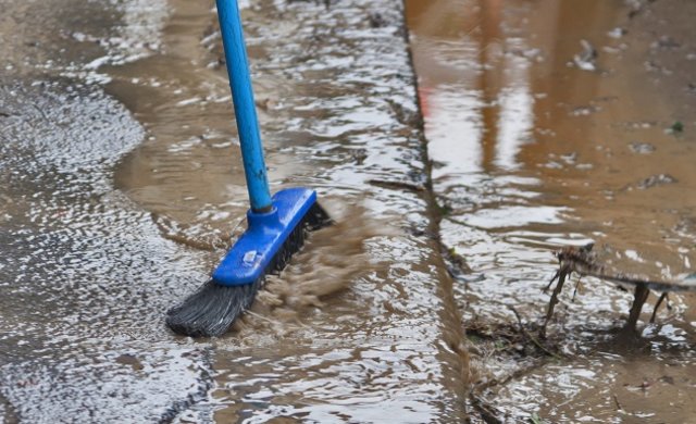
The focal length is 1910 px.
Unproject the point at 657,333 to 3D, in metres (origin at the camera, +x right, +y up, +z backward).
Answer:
(0.75, -0.29, -4.59)

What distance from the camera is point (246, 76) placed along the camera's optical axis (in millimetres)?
4379

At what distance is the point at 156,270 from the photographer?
4398 mm

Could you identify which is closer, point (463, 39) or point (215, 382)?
point (215, 382)

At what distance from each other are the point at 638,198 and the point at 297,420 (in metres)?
3.03

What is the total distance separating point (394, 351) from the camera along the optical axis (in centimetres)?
376

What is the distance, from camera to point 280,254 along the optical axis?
4387 mm

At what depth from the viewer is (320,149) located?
5.81 meters

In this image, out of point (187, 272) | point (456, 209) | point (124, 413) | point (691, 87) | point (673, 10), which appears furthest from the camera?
point (673, 10)

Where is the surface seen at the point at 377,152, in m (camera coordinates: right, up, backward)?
(0.09, 0.18, -5.72)

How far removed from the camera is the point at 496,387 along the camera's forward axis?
410 cm

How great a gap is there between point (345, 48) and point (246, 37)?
0.55 m

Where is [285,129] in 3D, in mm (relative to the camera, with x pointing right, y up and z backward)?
(-201, 264, -6117)

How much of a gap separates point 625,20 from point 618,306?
4.86 meters

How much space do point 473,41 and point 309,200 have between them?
4.48 meters

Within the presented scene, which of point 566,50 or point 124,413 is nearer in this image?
point 124,413

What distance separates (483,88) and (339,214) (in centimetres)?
321

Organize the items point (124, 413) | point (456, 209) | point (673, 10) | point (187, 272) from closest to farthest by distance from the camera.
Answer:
1. point (124, 413)
2. point (187, 272)
3. point (456, 209)
4. point (673, 10)

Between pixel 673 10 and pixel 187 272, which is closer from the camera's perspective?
pixel 187 272

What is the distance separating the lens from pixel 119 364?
3.62 meters

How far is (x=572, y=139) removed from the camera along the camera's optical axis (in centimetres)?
705

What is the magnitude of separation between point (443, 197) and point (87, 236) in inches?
70.0

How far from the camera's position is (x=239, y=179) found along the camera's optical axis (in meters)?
5.35
